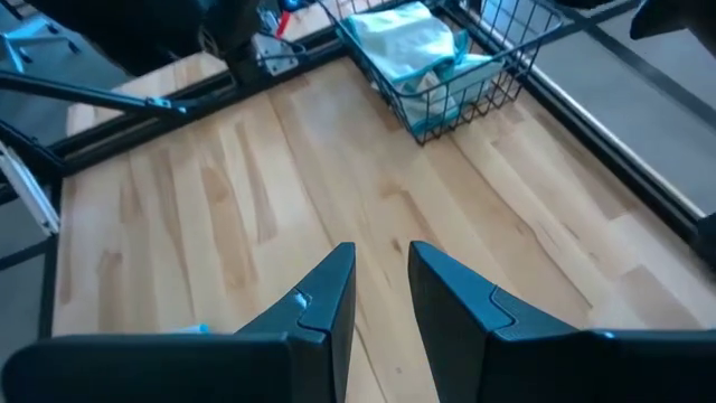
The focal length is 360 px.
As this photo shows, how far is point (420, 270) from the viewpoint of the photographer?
0.094 metres

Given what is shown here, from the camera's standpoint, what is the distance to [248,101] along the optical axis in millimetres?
625

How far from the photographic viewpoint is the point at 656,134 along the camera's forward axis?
1.321 meters

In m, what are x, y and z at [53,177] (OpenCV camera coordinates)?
(-0.501, -0.037, 0.596)

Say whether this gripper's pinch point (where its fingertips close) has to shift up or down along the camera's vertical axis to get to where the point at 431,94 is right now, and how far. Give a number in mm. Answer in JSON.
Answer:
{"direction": "up", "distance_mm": 160}

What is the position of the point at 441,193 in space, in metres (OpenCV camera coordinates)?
(0.109, -0.009, 0.467)

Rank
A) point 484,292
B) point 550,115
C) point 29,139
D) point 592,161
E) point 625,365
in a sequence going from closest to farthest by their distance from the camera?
point 625,365
point 484,292
point 592,161
point 550,115
point 29,139

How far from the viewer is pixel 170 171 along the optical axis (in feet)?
1.877

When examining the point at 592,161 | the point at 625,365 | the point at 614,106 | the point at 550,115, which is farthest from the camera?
the point at 614,106

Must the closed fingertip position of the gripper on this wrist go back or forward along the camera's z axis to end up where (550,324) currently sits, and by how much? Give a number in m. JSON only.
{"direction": "back", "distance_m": 0.048}

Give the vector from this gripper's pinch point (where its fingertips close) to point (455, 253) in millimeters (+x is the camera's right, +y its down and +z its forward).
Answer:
(105, 44, 314)

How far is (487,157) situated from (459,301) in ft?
1.465

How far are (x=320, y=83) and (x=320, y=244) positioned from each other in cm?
29.8

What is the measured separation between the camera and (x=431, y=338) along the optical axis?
87 mm

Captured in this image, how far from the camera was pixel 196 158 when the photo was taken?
1.897ft

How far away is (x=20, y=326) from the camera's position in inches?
18.59

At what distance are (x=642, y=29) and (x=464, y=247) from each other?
0.272 m

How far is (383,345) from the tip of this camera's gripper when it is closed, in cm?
30.9

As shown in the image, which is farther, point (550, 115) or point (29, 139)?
point (29, 139)

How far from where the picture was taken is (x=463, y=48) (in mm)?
558

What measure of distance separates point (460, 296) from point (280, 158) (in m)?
0.501

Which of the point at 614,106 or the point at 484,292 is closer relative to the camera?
the point at 484,292

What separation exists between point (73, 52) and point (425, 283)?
322.8cm

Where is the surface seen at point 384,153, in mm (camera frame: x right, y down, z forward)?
(40, -65, 515)

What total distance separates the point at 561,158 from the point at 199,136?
543mm

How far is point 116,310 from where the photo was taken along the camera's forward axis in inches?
18.20

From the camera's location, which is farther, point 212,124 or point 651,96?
point 651,96
